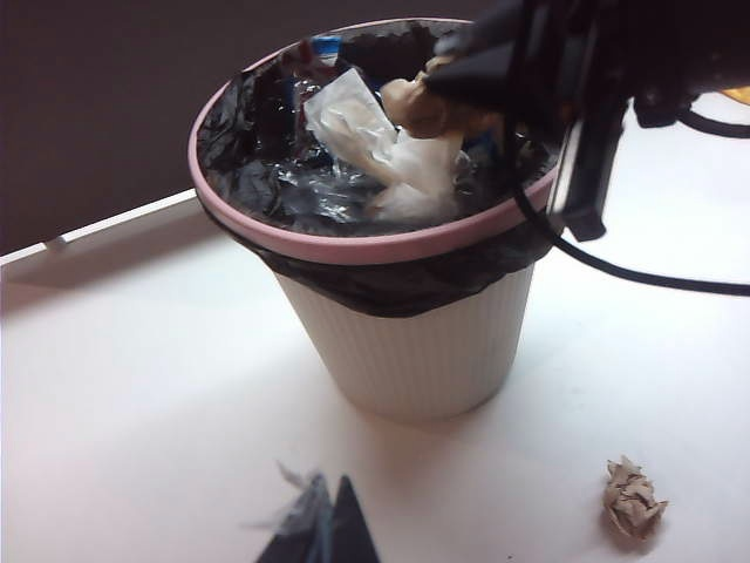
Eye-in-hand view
Relative to the gripper, how far over to the left or right is the bag liner located at (x=247, y=164)?
Answer:
In the left-right direction, the bag liner located at (x=247, y=164) is displaced from the claw by 8.4 centimeters left.
Lateral shift needed to align the end effector with the beige wad located at (x=422, y=108)?
Answer:
The lateral move that lines the hand up with the beige wad located at (x=422, y=108) is 2.6 centimeters right.
How far does the hand need to go straight ahead to be even with the beige wad located at (x=422, y=108)?
Answer:
Along the gripper's pointing direction, the beige wad located at (x=422, y=108) lies ahead of the fingertips by 21.5 centimeters.
Moving forward 10 centimeters along where it's aimed, does the hand stay short of the bag liner located at (x=247, y=164)?
Answer:
Yes
